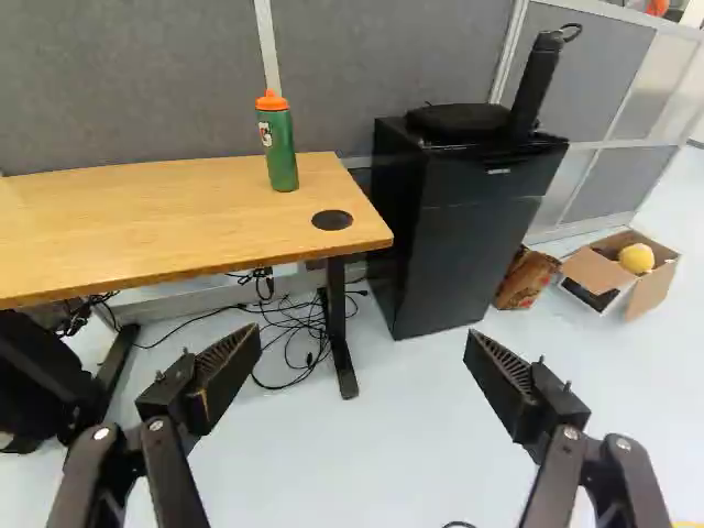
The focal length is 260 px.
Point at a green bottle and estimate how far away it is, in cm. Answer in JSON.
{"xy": [282, 151], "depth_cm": 64.3}
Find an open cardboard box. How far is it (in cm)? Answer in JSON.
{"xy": [650, 292], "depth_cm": 124.6}
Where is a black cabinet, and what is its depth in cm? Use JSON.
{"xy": [440, 241], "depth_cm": 86.7}
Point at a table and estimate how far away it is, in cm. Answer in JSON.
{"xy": [132, 215], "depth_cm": 59.1}
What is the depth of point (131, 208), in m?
0.613
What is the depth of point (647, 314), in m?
1.338
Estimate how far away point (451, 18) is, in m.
0.868
